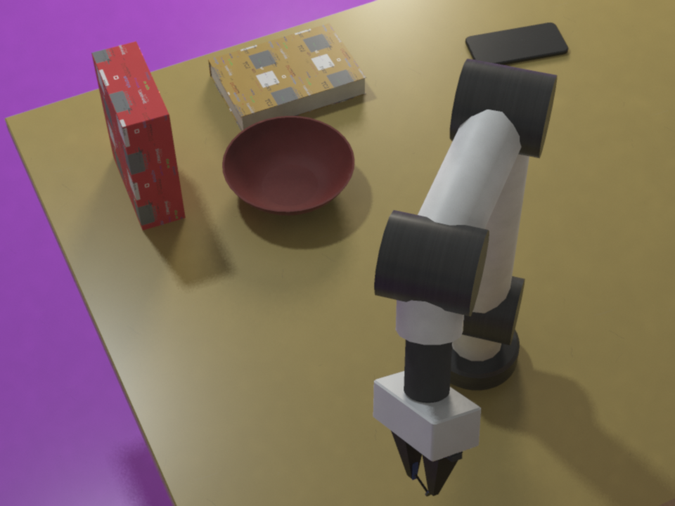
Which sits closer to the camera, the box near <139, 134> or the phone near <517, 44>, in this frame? The box is the nearer one.
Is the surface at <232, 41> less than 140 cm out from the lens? No.
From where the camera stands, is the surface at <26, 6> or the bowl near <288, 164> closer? It looks like the bowl near <288, 164> is nearer.
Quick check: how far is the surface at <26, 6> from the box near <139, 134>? About 162 cm apart.
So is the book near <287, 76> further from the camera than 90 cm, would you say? Yes.
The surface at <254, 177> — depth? It's roughly 182 cm from the lens.
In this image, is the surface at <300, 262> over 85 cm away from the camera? Yes.
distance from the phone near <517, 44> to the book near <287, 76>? It's about 37 cm.
